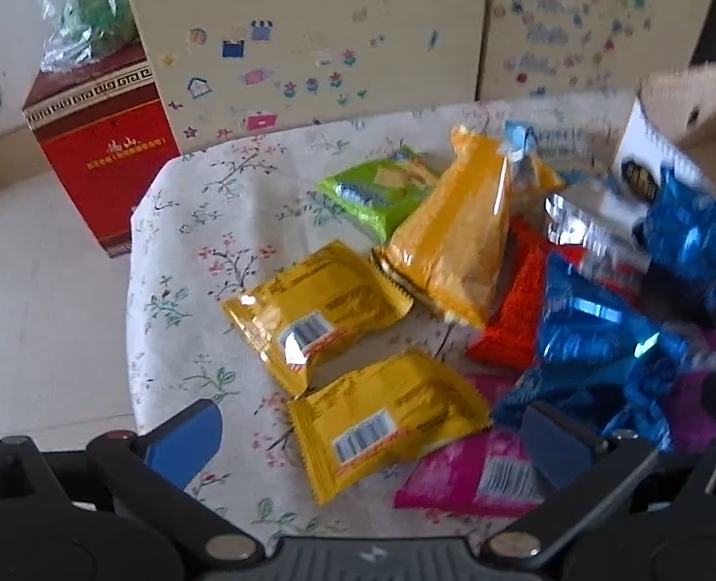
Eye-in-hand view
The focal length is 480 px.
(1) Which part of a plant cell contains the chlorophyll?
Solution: The chloroplasts
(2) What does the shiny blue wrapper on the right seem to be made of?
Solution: Shiny plastic or foil film
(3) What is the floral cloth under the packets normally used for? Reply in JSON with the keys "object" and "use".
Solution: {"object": "tablecloth", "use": "covering and protecting a table"}
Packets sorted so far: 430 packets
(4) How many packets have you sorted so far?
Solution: I have sorted 430 packets so far.
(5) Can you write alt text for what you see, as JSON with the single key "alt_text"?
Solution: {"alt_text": "A robot gripper above a table with a floral cloth, where colorful wrapped packets are scattered near a red box on the floor."}
(6) From this vantage point, how far off is the spot at <391, 507>?
Solution: 20.6 cm.
(7) I'd like the distance from the camera to the spot at <120, 197>.
Solution: 60.3 cm.
